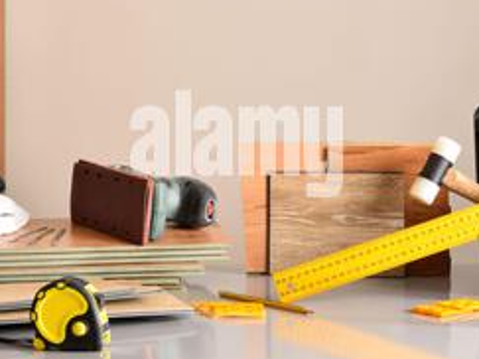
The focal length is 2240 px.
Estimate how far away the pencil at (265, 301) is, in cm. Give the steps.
Edge pixels: (218, 293), (312, 312)
Physical size across the view: about 11.3 cm
Size in pixels = sqrt((312 - 218)^2 + (312 - 293)^2) = 96 px
Distance = focal length * physical size / size in pixels = 2240 * 11.3 / 96 = 263.7 cm
